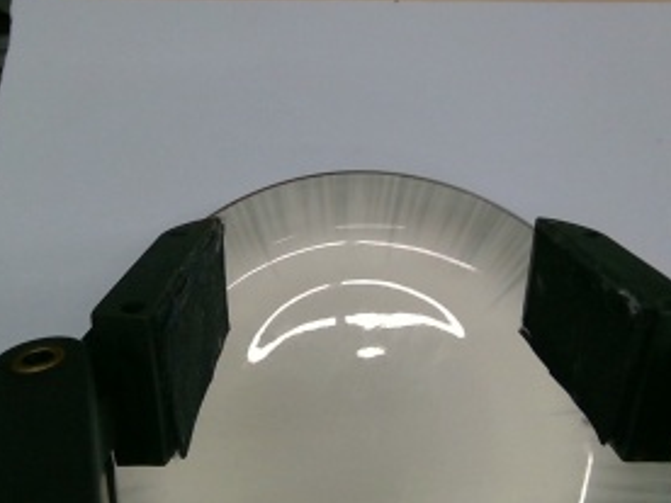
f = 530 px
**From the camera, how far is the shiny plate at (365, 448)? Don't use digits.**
One hundred seventy-seven millimetres.

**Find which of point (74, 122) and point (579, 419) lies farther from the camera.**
Point (74, 122).

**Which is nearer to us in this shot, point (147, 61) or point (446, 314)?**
Point (446, 314).

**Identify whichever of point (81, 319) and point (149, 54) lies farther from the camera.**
Point (149, 54).

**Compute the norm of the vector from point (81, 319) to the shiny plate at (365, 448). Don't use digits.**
One hundred nine millimetres.

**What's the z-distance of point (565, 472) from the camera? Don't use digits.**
One hundred seventy-nine millimetres.

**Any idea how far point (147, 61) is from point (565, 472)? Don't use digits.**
Two hundred forty-three millimetres.

